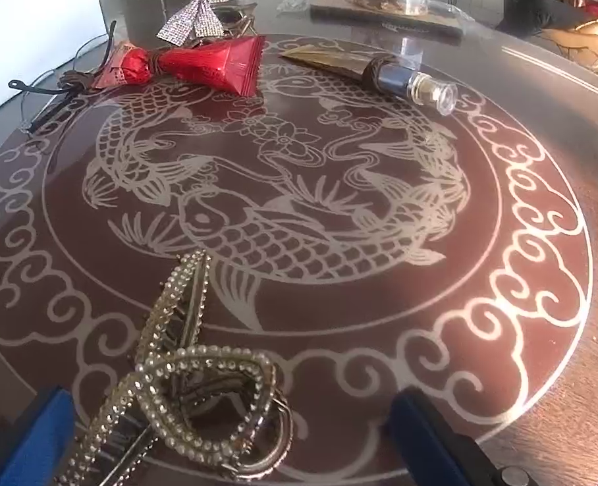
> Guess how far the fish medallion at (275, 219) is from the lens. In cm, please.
17.2
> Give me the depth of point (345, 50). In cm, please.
30.5
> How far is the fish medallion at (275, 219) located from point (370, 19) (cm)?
30.5
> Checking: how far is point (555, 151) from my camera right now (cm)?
22.7
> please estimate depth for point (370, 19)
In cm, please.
36.6
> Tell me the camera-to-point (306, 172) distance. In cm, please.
19.4
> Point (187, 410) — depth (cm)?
11.5
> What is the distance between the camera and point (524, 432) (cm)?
11.3
